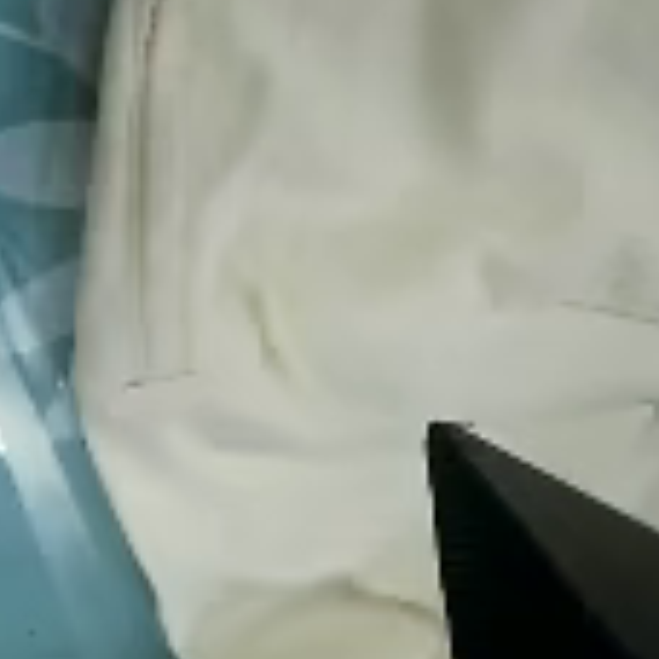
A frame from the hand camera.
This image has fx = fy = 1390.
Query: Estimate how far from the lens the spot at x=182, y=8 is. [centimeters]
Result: 17.6 cm
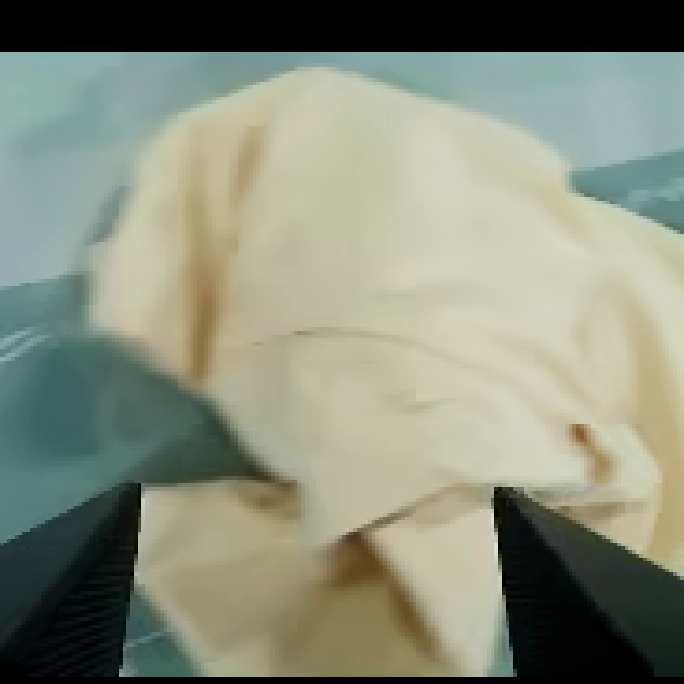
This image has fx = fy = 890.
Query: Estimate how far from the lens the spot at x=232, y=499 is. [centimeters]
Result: 30.0 cm
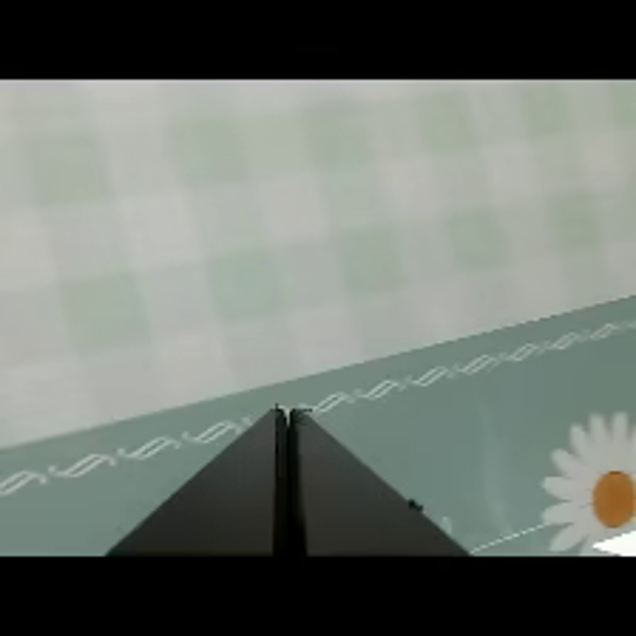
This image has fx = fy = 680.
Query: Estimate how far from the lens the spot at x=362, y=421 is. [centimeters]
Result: 40.4 cm
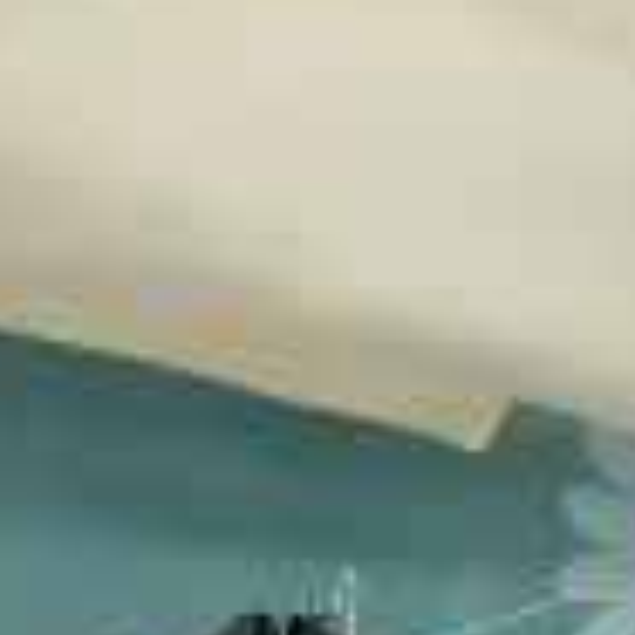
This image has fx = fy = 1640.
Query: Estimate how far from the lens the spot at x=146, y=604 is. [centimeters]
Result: 36.7 cm
